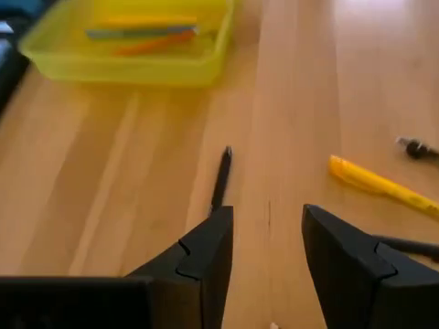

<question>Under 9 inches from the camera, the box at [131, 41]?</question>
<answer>No</answer>
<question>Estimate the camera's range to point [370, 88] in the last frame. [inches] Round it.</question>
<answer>12 inches.</answer>
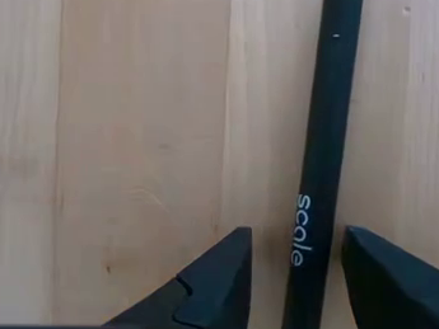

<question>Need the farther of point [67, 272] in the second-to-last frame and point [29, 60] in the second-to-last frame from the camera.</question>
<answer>It would be point [29, 60] in the second-to-last frame.</answer>
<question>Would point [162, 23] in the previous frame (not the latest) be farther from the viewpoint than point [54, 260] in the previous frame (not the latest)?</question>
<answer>Yes</answer>
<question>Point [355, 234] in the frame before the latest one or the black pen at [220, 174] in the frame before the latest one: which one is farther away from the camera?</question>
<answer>The black pen at [220, 174] in the frame before the latest one is the more distant one.</answer>
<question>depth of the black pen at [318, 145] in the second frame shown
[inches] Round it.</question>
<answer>Its depth is about 4 inches.</answer>
